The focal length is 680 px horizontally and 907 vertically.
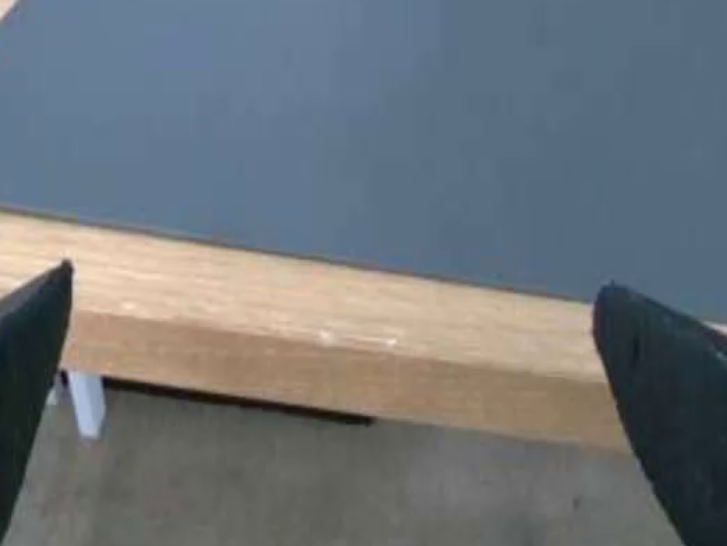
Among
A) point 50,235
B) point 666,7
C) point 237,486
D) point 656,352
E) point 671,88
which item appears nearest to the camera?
point 656,352

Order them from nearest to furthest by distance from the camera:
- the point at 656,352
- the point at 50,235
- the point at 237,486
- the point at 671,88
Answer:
the point at 656,352, the point at 50,235, the point at 671,88, the point at 237,486

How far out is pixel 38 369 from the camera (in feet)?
0.354

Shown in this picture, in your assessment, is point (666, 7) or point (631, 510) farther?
point (631, 510)

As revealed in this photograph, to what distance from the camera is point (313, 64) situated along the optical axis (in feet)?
0.958

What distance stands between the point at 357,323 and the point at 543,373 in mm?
53

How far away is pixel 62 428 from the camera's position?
111.0 cm

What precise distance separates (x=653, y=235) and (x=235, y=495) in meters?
0.938

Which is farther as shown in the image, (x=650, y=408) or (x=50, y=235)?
(x=50, y=235)

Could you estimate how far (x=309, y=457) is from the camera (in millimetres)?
1145

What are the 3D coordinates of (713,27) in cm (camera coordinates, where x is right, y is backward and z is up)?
(16.9, -35.5, 8.9)

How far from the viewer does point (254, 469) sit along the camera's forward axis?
111.8cm

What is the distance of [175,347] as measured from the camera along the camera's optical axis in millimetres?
194

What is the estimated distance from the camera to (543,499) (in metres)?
1.146

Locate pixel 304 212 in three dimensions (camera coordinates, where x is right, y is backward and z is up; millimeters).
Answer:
(-20, -227, 15)

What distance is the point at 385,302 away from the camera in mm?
207

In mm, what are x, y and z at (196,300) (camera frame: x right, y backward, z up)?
(-50, -196, -6)

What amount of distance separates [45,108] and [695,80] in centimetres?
27.6

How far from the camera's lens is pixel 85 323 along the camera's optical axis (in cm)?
19.1

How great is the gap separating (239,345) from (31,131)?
11.3 cm

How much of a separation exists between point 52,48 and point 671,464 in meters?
0.267

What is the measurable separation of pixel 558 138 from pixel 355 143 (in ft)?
0.263

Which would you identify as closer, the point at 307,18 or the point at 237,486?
the point at 307,18
